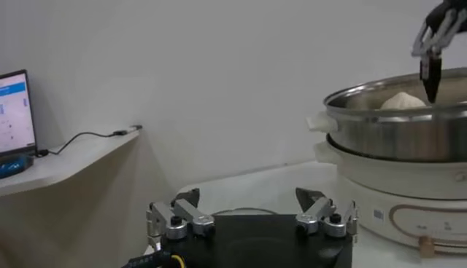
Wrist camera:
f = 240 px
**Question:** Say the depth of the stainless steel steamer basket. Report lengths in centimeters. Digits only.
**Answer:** 28.0

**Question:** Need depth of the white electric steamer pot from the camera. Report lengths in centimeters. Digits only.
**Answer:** 31.8

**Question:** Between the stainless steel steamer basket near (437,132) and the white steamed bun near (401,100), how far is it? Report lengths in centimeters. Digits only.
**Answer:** 19.3

